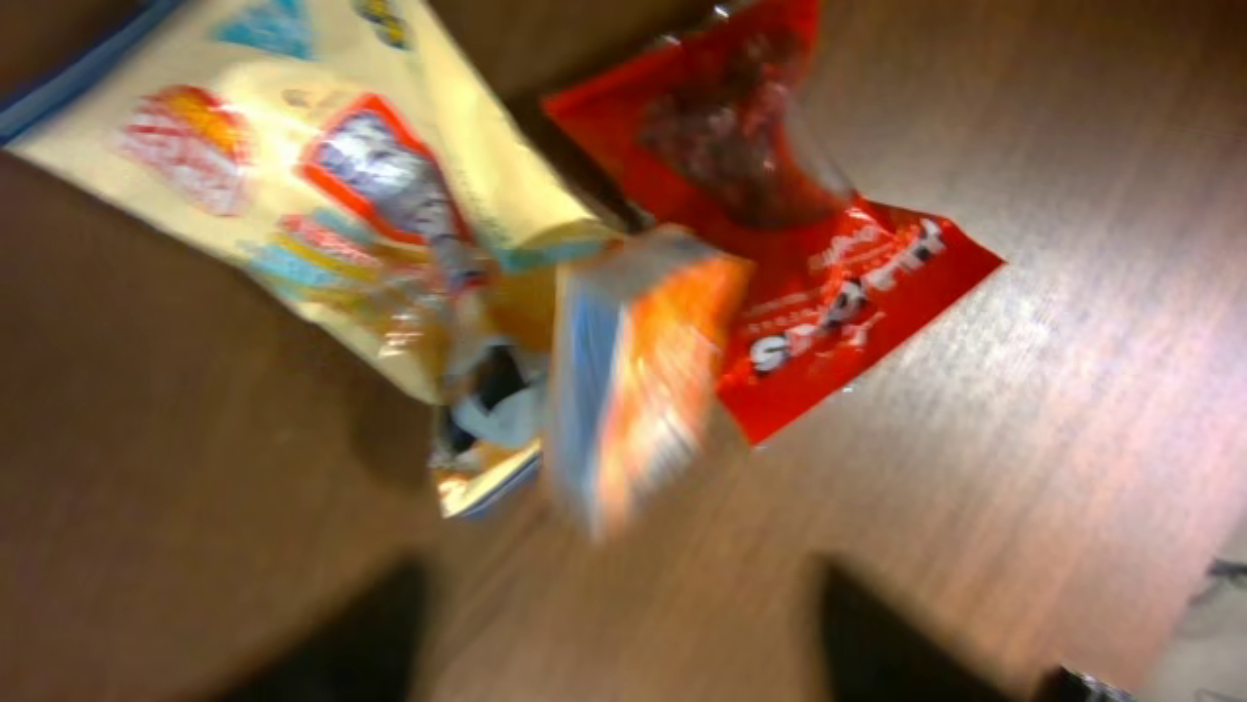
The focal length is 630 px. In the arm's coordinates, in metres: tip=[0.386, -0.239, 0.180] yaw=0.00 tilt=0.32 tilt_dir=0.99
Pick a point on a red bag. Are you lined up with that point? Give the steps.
Red bag: at (686, 119)
Where the gripper would land: (555, 398)
Offset right in the image ≈ 0.052 m
Offset up in the image ≈ 0.096 m
Image right, in the arm's axes = (cos(yaw), sin(yaw)) = (cos(0.00), sin(0.00)) = (1.000, 0.000)
Image up, in the arm's axes = (-sin(yaw), cos(yaw)) = (0.000, 1.000)
Move = offset right × image right + offset up × image up = 0.052 × (1.000, 0.000) + 0.096 × (0.000, 1.000) = (0.052, 0.096) m
New position = tip + move = (0.386, -0.239) + (0.052, 0.096) = (0.438, -0.143) m
Length of the move = √(0.052² + 0.096²) = 0.109 m
Lined up (within 0.02 m)? 0.109 ≥ 0.02, so no
